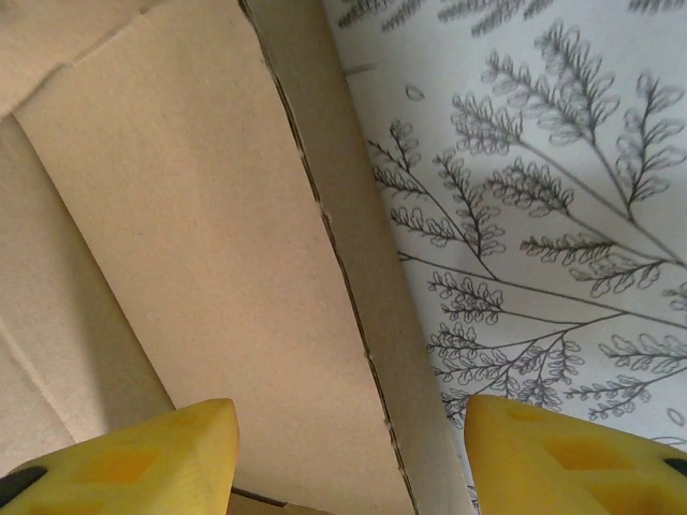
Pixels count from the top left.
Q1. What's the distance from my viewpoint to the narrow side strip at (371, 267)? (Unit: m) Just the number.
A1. 0.101

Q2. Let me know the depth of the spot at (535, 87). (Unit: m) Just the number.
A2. 0.080

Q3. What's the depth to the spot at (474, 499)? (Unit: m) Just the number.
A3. 0.134

